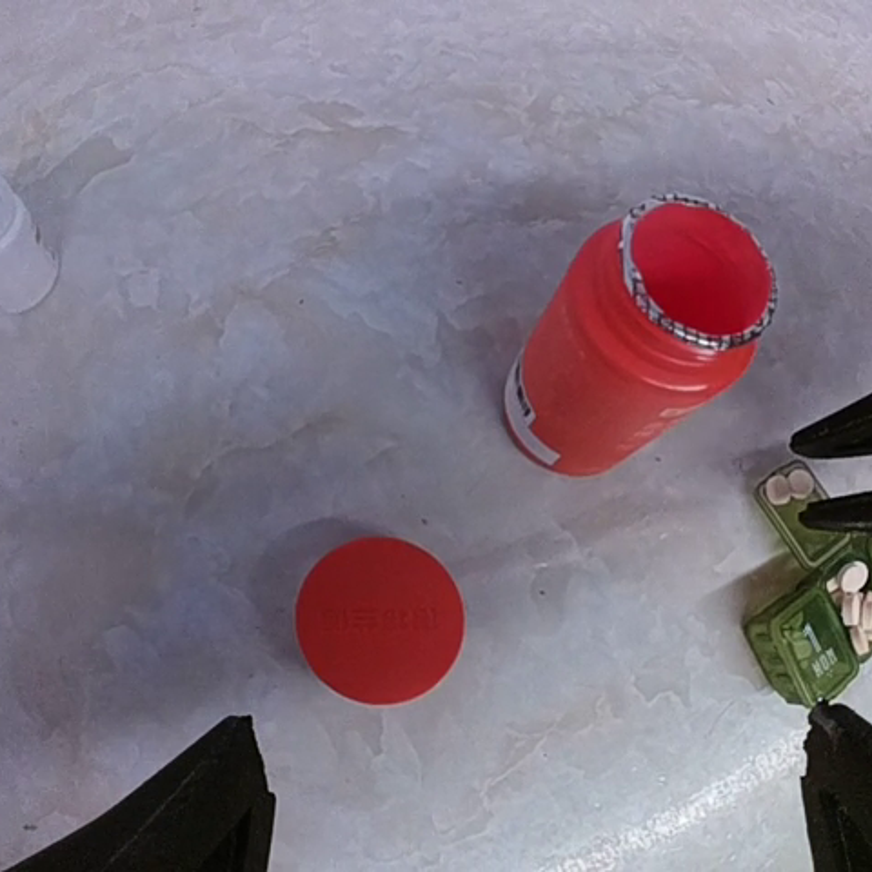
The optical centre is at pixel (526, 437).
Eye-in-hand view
Vector, fingertips to the red plastic bottle, camera axes x right, y up, z backward, m.
=> (0.028, 0.078, -0.041)
